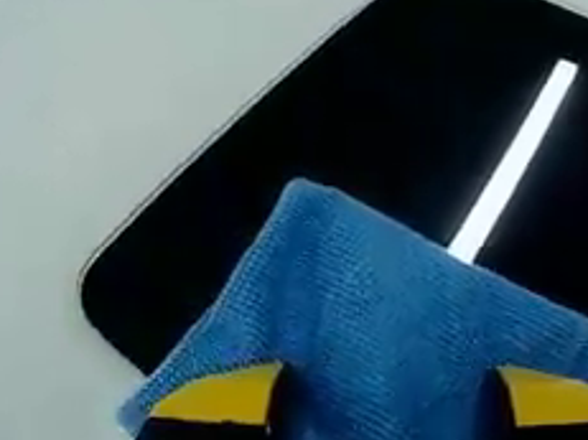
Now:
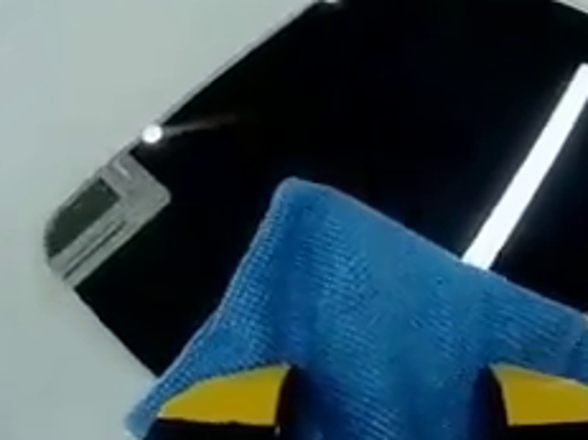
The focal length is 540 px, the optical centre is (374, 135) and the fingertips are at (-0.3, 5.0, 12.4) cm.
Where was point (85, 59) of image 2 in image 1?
[90, 76]
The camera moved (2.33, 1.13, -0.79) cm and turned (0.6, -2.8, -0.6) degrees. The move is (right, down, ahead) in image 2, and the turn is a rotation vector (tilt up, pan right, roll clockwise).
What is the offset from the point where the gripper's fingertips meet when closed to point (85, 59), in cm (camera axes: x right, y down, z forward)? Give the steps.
In image 1: (90, 76)
Lens distortion: too large to triangulate
Depth ≈ 23.1 cm
Right of the camera ≈ -13.9 cm
Down from the camera ≈ -3.6 cm
Offset = (right, down, depth) - fingertips = (-13.9, -3.6, 23.1) - (-0.3, 5.0, 12.4) = (-13.6, -8.6, 10.7) cm
Would the fingertips close on that exact spot? no
